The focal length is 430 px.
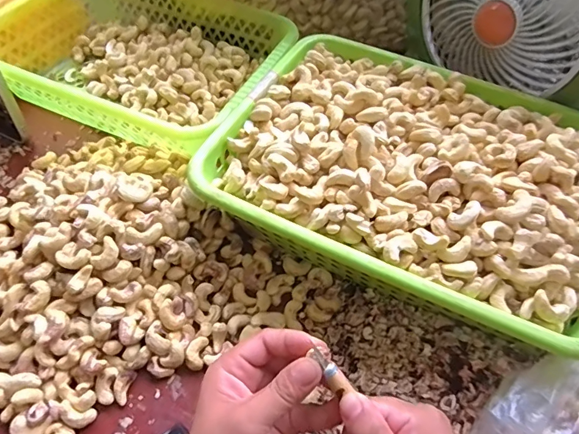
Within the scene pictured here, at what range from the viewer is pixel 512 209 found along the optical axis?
0.318 meters

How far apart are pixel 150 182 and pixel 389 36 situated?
404 mm

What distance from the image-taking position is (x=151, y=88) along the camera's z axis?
1.755ft

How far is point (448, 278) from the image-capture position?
31.8cm

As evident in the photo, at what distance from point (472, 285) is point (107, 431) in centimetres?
29.6

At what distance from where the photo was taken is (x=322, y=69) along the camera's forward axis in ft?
1.537

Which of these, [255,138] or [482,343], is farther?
[255,138]

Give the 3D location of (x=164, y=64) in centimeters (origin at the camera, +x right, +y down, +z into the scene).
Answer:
(-16.0, -19.8, 56.4)

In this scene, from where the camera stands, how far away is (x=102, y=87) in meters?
0.546

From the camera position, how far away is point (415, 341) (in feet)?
1.130

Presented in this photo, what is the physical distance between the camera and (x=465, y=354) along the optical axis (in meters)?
0.328

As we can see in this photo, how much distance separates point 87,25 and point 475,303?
615 millimetres

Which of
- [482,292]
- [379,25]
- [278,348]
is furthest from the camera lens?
[379,25]

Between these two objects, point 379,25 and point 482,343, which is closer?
point 482,343

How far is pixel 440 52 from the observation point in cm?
50.7

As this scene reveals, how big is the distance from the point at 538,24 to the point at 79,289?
0.543m

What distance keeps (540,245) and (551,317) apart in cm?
5.5

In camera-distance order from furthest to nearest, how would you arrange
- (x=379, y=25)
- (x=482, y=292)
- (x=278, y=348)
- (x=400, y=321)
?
(x=379, y=25) > (x=400, y=321) > (x=482, y=292) > (x=278, y=348)

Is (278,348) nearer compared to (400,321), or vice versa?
(278,348)

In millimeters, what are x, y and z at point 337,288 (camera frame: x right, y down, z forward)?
(45, 65, 392)

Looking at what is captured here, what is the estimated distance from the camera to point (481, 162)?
1.217 feet

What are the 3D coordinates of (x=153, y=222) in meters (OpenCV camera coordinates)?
(-0.117, 0.005, 0.378)

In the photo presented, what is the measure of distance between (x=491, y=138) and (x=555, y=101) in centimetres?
10.8
